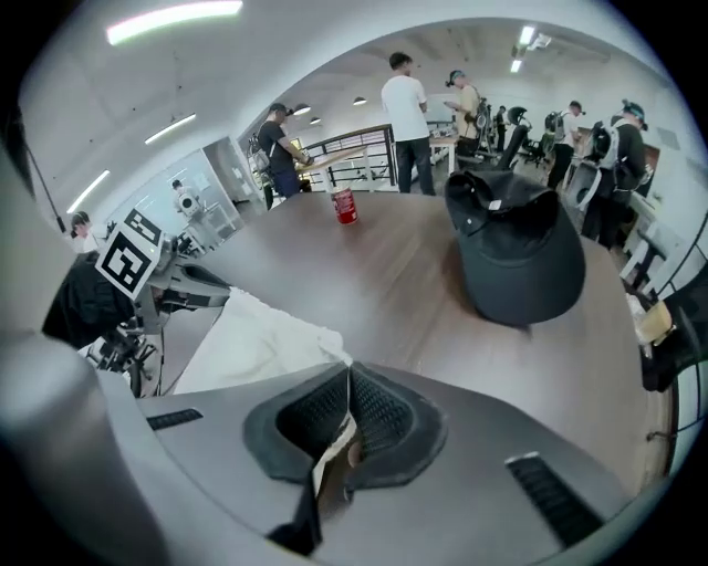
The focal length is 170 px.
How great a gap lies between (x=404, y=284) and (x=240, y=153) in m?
5.946

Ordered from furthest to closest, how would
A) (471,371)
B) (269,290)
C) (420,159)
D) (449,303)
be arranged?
(420,159)
(269,290)
(449,303)
(471,371)

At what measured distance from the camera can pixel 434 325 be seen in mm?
185

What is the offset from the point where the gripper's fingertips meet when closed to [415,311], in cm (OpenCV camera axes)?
(8.7, -1.2, 9.8)

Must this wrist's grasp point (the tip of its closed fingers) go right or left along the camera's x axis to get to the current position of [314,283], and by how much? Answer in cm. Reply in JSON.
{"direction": "left", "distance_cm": 6.1}

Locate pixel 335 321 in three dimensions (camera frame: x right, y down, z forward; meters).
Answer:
(-0.024, 0.058, 0.224)

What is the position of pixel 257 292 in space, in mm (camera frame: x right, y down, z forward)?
(-195, 27, 308)

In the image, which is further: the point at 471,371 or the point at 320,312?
the point at 320,312

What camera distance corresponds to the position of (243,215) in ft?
13.579

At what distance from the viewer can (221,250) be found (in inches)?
21.43

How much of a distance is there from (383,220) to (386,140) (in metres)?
2.297

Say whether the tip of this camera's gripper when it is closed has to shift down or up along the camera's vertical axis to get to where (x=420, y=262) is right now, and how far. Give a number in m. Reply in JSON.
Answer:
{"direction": "up", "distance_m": 0.080}

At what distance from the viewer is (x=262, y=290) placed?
0.309m

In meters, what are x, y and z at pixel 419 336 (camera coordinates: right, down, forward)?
(0.077, 0.067, 0.181)

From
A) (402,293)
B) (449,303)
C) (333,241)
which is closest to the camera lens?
(449,303)

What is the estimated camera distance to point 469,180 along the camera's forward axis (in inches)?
9.42

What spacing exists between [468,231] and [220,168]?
7250mm

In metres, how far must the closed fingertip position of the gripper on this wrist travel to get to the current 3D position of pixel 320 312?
0.140

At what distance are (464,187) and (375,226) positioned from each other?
0.652 feet

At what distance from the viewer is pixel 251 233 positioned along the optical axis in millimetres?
556

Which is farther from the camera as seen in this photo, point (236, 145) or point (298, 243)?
point (236, 145)

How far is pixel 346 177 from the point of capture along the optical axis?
310.1cm

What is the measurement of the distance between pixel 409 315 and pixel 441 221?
0.241m

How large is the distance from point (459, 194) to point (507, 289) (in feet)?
0.630

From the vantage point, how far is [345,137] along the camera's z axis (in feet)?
7.052

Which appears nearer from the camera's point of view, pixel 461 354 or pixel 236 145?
pixel 461 354

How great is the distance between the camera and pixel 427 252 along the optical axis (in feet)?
0.889
